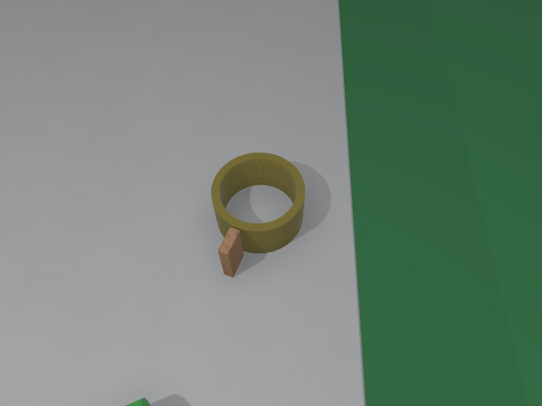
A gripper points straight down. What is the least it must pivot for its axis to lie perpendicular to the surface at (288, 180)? About 90°
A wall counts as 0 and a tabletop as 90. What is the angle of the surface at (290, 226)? About 0°
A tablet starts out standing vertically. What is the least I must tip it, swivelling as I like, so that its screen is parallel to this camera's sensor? About 58°
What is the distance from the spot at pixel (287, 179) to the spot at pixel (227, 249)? About 11.0 cm
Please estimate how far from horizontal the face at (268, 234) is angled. About 90°
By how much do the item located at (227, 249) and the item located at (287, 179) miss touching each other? About 0.4 cm
